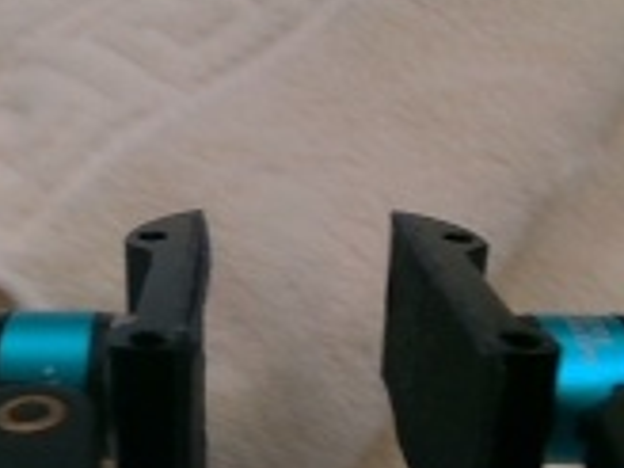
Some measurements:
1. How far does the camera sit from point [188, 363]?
Close to 2.9 in.
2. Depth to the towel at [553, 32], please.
The camera is 8.3 in from the towel at [553, 32].
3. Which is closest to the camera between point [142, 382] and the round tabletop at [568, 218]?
I don't see a round tabletop.
